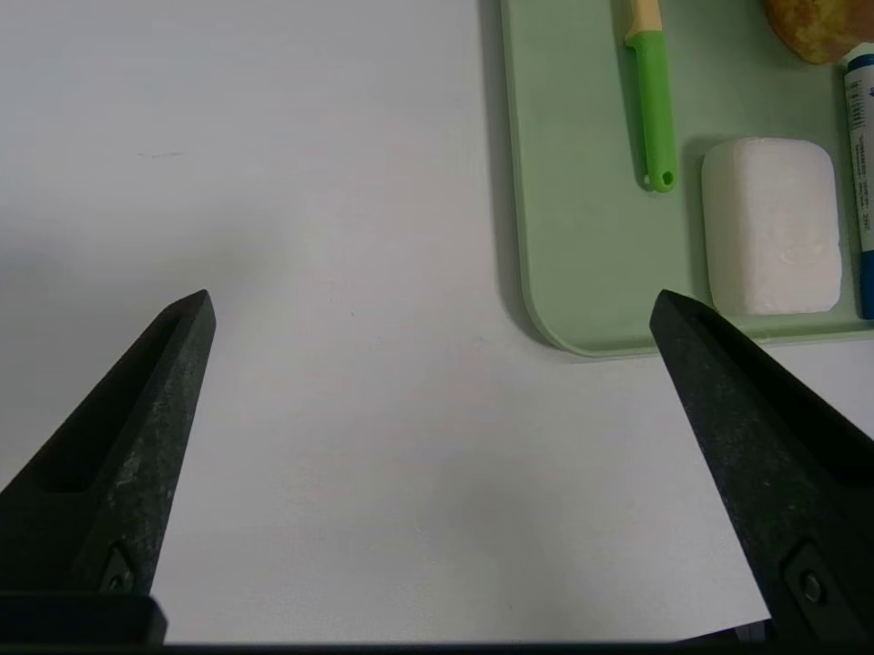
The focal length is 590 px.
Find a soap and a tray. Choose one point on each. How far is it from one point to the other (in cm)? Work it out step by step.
Soap: pixel (767, 176), depth: about 27.9 cm
Tray: pixel (609, 235), depth: about 28.5 cm
Difference in the image plane: about 7.9 cm
Depth difference = 28.5 - 27.9 = 0.6 cm
Total distance = sqrt(difference in the image plane^2 + depth difference^2) = sqrt(7.9^2 + 0.6^2) = 7.9 cm
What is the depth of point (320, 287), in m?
0.249
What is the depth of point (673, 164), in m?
0.283
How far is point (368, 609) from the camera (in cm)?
24.8
